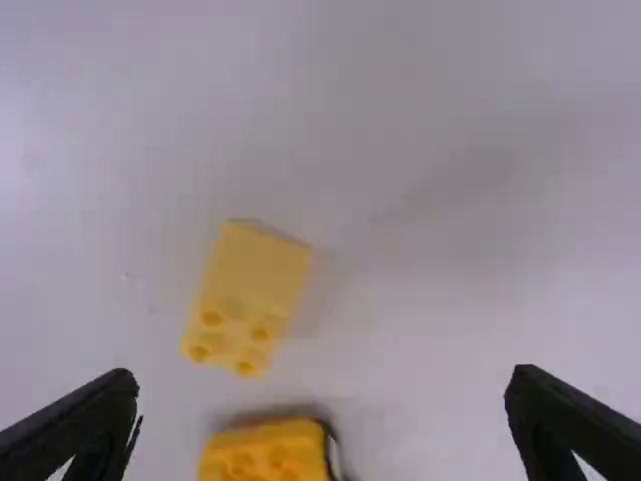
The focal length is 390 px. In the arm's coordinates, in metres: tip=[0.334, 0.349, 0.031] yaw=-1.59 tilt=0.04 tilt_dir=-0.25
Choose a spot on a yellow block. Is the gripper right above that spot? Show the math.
Yellow block: at (278, 451)
Spot straight below the gripper: (322, 272)
Gap right in the image ≈ -0.020 m
Gap up in the image ≈ -0.074 m
Image right, in the arm's axes = (cos(yaw), sin(yaw)) = (cos(-1.59), sin(-1.59)) = (-0.019, -1.000)
Image up, in the arm's axes = (-sin(yaw), cos(yaw)) = (1.000, -0.019)
Move = gap right * image right + gap up * image up = -0.020 * (-0.019, -1.000) + (-0.074) * (1.000, -0.019) = (-0.074, 0.021) m
New position = tip + move = (0.334, 0.349) + (-0.074, 0.021) = (0.260, 0.370) m
Distance to move = sqrt((-0.074)^2 + 0.021^2) = 0.077 m
Lined up (within 0.02 m)? 0.077 >= 0.02, so no
